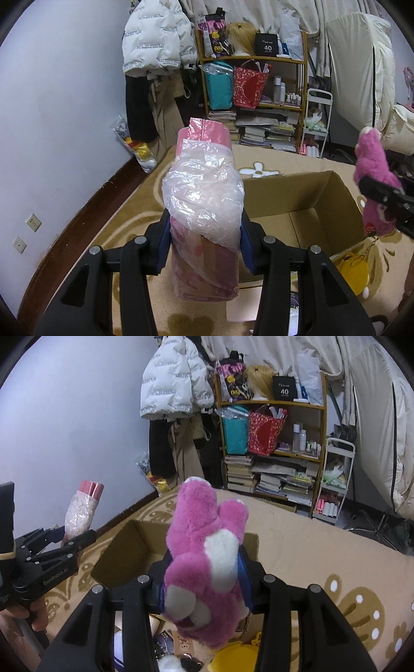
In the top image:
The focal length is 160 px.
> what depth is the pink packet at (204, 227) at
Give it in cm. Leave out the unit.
9.0
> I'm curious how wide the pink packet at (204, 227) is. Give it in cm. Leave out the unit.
4.9
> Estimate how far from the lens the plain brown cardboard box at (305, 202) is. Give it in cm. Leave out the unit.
27.3
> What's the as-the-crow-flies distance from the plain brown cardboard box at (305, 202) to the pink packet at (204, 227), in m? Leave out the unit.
0.278
